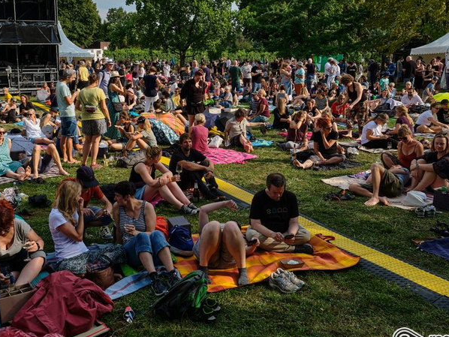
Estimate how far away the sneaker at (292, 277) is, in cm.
484.8
